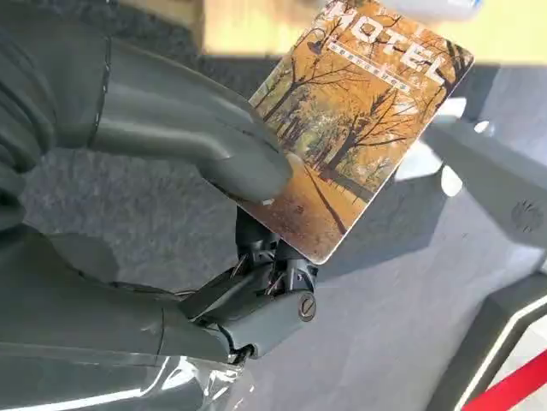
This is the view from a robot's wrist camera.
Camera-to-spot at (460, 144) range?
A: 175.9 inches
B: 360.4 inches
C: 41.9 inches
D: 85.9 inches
C
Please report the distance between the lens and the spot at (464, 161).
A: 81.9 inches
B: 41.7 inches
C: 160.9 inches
B
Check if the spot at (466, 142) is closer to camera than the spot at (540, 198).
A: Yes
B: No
B
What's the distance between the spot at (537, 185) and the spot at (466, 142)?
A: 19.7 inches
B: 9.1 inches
B
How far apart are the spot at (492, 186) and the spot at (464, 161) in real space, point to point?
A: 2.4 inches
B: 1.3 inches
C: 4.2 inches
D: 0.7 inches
C
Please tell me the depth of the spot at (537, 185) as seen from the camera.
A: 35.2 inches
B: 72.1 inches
A
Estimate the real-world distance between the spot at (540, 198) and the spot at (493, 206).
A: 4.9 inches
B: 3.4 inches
A
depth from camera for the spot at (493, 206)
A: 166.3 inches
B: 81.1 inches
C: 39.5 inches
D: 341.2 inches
C
